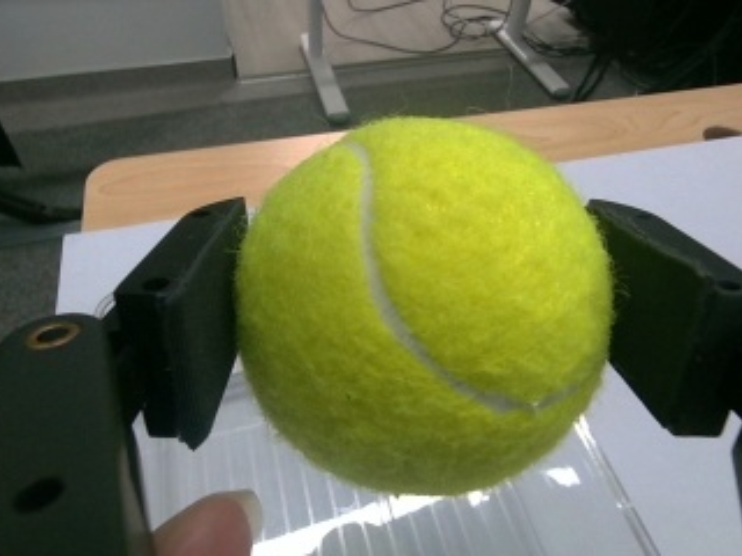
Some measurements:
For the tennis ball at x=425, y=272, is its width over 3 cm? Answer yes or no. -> Yes
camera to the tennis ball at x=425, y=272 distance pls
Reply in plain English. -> From where the picture was taken, the tennis ball at x=425, y=272 is about 7.4 cm away.
